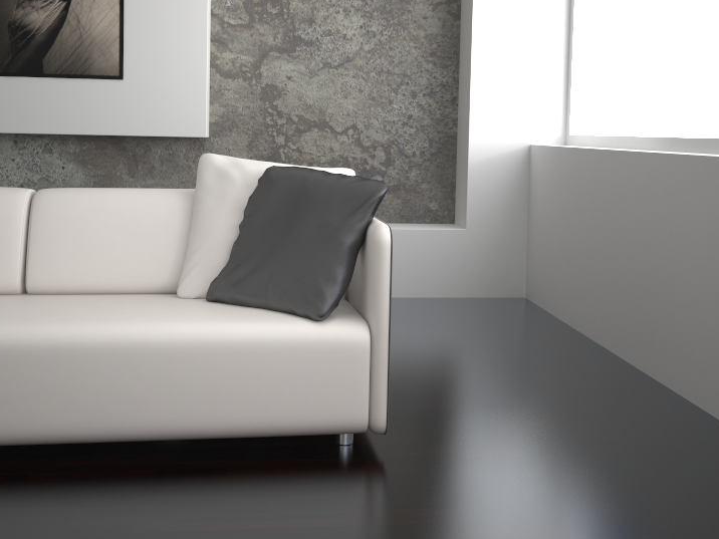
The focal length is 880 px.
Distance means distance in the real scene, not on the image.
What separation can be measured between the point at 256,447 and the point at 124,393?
17.0 inches

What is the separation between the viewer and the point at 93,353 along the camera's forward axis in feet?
7.93

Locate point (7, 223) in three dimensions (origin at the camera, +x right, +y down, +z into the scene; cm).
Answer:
(-116, -15, 292)

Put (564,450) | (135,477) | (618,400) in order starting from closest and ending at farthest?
(135,477) < (564,450) < (618,400)

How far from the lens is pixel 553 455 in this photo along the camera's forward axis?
8.65 feet

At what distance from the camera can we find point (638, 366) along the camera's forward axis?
3.60m

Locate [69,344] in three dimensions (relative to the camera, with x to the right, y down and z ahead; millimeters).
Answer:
(-776, 199, 2405)

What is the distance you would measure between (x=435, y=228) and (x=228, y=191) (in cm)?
220

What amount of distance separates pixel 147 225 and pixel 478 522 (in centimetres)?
149

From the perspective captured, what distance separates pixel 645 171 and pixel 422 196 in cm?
187

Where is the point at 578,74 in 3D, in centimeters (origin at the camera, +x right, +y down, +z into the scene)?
(122, -108, 484)

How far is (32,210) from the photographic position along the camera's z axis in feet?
9.70

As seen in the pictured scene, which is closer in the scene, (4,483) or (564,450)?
(4,483)

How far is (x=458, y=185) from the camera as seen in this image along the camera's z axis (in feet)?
16.9

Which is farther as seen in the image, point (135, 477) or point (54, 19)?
point (54, 19)

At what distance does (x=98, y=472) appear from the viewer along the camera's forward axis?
2.44 m

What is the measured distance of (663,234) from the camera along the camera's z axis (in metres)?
3.35

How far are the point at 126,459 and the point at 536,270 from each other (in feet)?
9.44

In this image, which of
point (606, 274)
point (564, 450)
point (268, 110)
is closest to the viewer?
point (564, 450)

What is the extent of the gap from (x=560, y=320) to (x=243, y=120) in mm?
2069

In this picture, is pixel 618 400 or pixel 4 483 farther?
pixel 618 400

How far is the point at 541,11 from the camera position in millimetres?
4820

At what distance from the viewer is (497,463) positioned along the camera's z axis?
8.42 ft
